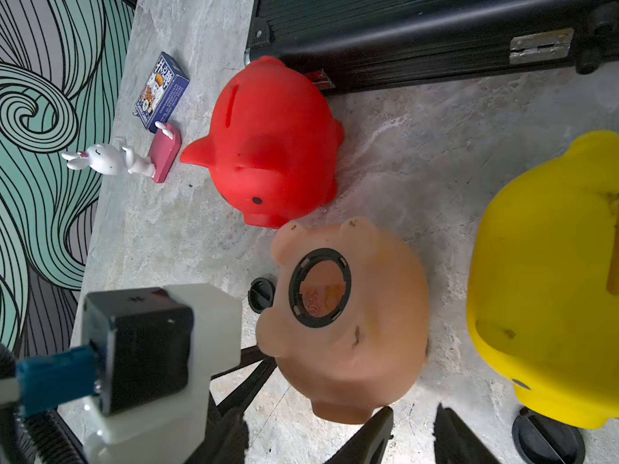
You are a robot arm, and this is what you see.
[request] In the approach direction, what's the distance between the fingertips and the black plug at (549,445) in centimeters?
[reply] That'd be 5.4 centimeters.
[request] where's the red pig at (274,144) from the tool tip, lateral vertical and depth
Answer in centimeters.
[reply] Travel 4.2 centimeters left, 6.3 centimeters up and 15.1 centimeters forward.
[request] How much should the claw move across and up or down to aim at the black plug at (549,445) in centimeters?
[reply] Needs 13.5 centimeters right and 9.3 centimeters down to point at the black plug at (549,445).
[request] Can you tell me the distance from the gripper's fingers to the yellow pig at (585,294) in centimeters?
[reply] 9.9 centimeters from the fingertips.
